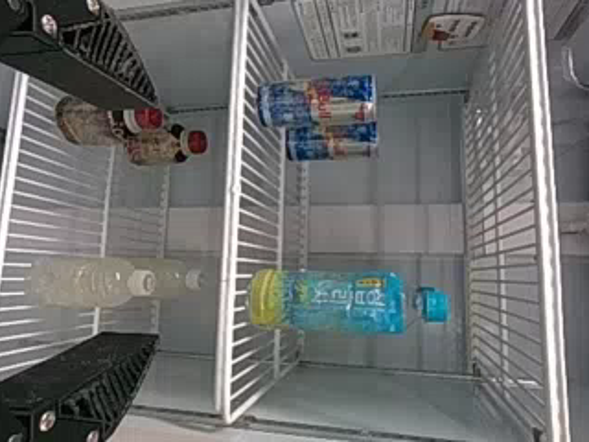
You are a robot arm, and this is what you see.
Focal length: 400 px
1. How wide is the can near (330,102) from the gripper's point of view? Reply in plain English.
The can near (330,102) has a width of 4.7 cm.
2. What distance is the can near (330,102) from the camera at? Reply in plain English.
From the lens, the can near (330,102) is about 43.1 cm away.
